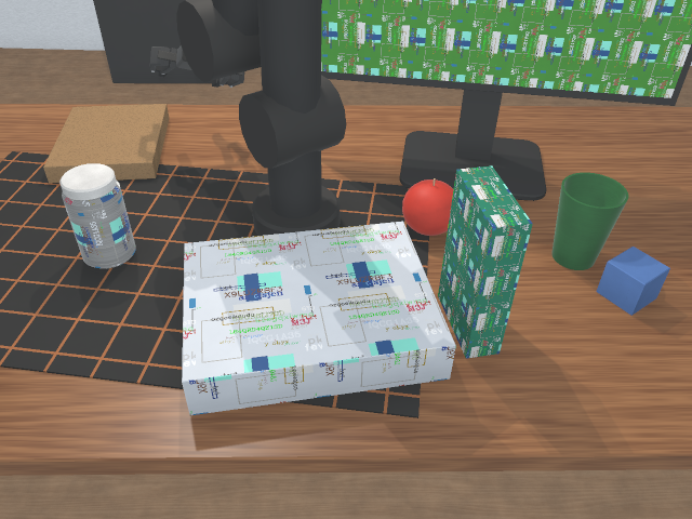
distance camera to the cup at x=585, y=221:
76 cm
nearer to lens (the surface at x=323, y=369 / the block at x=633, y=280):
The surface at x=323, y=369
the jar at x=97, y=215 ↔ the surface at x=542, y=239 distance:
58 cm
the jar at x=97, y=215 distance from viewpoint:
74 cm
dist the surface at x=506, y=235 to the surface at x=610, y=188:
28 cm
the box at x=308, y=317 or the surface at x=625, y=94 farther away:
The surface at x=625, y=94
